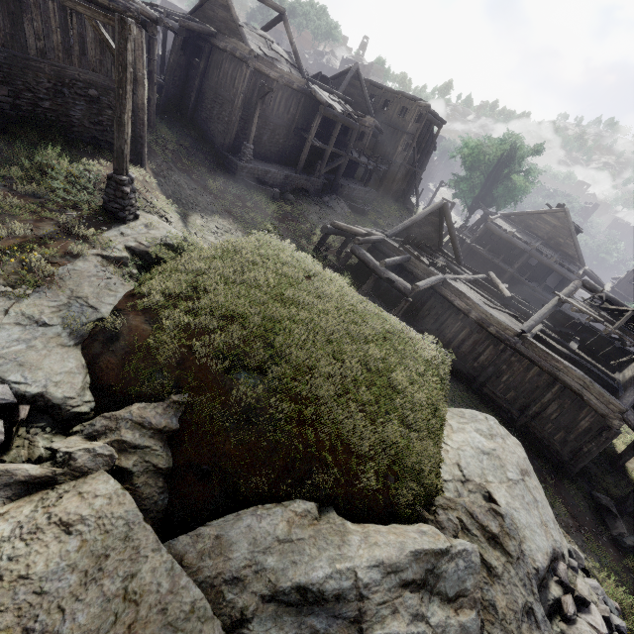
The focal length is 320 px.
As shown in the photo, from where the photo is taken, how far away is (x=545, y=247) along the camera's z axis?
94.6ft

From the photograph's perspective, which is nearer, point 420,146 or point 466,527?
point 466,527

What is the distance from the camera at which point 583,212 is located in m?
75.9

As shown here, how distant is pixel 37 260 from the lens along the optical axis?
23.0 feet

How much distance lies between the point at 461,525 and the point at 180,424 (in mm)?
6439

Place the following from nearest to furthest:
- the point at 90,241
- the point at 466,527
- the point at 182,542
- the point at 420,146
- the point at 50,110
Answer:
1. the point at 182,542
2. the point at 466,527
3. the point at 90,241
4. the point at 50,110
5. the point at 420,146

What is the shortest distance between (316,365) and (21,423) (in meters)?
5.25

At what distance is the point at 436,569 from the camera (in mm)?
5363

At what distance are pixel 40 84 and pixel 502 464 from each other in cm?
2087

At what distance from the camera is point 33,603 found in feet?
11.5

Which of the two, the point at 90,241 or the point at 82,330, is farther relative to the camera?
the point at 90,241

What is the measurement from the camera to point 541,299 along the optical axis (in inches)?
1112

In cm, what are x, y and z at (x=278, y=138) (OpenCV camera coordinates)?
(-294, -1378, 2442)

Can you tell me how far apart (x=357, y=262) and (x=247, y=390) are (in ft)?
57.2

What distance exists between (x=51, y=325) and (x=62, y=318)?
363 mm

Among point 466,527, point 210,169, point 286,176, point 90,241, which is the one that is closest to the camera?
point 466,527

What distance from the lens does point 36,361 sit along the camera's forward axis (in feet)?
17.8

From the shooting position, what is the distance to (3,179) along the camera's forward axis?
8.83 meters

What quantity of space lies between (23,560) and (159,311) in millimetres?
4442

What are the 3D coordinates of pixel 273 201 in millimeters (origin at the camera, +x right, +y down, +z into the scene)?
(-3063, -8203, 22531)

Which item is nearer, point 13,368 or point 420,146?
point 13,368

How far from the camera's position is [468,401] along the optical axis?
15070 millimetres

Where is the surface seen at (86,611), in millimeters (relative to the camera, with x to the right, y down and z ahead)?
(-2605, 3334, 3586)
